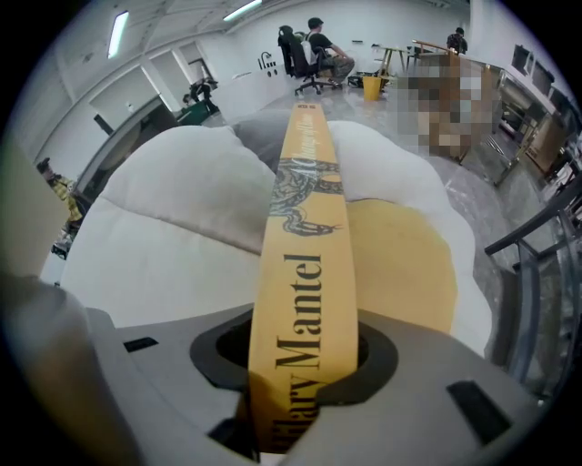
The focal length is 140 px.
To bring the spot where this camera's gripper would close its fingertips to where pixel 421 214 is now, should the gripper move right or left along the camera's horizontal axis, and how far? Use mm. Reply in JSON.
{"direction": "right", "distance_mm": 318}

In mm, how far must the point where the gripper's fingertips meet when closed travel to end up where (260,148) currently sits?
264

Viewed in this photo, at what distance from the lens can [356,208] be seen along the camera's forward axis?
321mm

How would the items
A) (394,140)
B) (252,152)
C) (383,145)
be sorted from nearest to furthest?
(252,152) → (383,145) → (394,140)

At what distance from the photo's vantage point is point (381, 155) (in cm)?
31.9

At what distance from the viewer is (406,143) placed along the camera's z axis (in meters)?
0.800

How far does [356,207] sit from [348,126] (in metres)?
0.262

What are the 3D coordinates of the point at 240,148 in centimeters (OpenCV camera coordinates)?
(-9.2, -14.3, 20.0)

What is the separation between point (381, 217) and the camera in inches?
11.28

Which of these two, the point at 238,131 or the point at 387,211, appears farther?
the point at 387,211

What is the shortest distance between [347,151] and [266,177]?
260 millimetres

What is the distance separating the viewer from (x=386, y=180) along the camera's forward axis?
1.035 feet

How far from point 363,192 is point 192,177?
37.1 cm

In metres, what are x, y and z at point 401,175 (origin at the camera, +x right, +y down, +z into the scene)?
(0.292, -0.163, 0.309)

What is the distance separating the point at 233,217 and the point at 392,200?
373 mm

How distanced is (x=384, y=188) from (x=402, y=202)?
61mm

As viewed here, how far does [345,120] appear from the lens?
1.074m

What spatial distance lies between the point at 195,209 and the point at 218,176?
57 mm

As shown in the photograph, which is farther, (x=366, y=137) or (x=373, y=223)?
(x=366, y=137)

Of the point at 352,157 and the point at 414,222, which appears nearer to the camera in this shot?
the point at 414,222

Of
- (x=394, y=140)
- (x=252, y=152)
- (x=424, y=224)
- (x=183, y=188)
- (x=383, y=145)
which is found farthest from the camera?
(x=394, y=140)

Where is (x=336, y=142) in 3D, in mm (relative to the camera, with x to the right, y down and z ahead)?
(112, -256, 334)

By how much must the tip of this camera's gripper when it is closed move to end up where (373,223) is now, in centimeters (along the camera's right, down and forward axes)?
(18.0, -7.7, 17.7)

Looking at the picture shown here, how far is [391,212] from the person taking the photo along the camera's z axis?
29.0 cm

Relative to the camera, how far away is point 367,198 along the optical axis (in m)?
0.338

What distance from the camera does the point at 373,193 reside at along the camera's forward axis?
329 mm
